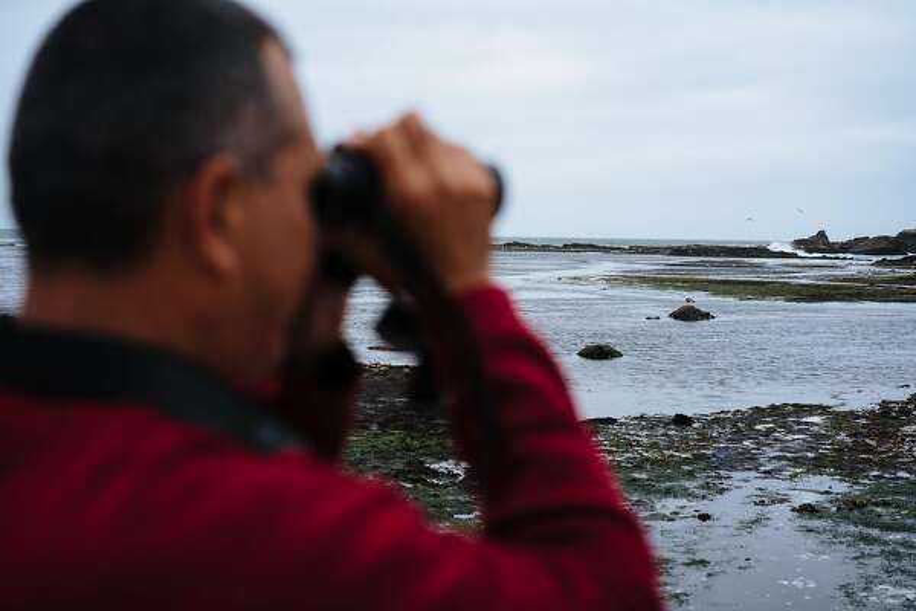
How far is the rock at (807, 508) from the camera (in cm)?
1028.9
